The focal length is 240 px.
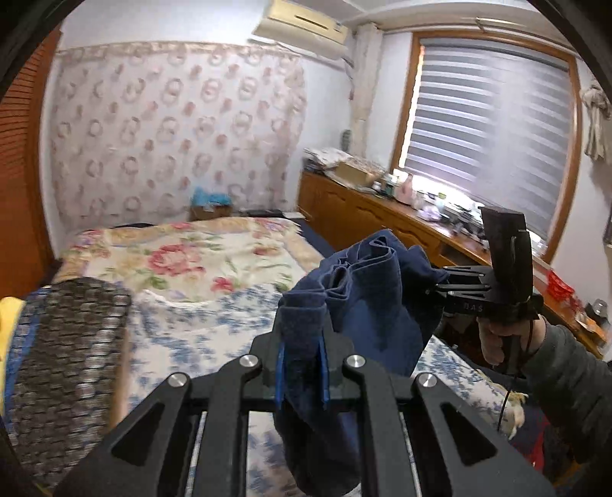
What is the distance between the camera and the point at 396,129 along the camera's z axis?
65.79 inches

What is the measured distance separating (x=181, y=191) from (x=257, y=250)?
1.065 metres

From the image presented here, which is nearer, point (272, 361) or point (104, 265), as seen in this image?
point (272, 361)

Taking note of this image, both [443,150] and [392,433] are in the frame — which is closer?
[392,433]

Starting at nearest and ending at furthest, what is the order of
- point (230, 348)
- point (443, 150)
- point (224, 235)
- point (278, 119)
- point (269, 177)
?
point (230, 348), point (224, 235), point (443, 150), point (278, 119), point (269, 177)

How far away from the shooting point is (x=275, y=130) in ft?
6.006

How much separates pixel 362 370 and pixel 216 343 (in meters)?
0.305

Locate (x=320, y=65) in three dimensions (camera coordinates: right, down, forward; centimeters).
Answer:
(16.2, -175.6, 166.7)

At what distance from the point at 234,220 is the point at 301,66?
153.2 centimetres

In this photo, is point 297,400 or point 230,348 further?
point 230,348

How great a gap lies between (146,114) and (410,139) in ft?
6.916

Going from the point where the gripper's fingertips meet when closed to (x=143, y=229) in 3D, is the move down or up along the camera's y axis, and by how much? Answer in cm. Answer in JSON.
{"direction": "up", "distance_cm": 16.4}

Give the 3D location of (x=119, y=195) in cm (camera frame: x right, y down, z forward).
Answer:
(-144.2, -45.7, 138.4)

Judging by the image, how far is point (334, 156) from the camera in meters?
1.952

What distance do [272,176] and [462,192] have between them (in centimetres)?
159.2

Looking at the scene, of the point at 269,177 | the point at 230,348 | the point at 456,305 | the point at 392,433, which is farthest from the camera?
the point at 269,177

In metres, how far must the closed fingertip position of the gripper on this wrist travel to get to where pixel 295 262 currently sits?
0.977

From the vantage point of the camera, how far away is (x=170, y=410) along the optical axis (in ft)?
0.159

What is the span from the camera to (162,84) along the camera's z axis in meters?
1.163

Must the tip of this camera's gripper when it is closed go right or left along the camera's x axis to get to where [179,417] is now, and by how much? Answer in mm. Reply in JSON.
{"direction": "left", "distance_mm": 35}

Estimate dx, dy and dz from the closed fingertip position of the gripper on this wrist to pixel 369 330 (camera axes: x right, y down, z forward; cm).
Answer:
(4.2, 1.3, 0.7)

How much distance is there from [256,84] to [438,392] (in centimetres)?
210.2

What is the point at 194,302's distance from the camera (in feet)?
2.363

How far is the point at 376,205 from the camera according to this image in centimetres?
152.3

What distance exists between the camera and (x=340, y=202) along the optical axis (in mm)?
1821

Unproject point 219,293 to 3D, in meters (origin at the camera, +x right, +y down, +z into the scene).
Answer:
(-0.309, 0.145, 0.823)

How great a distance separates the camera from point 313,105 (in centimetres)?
187.4
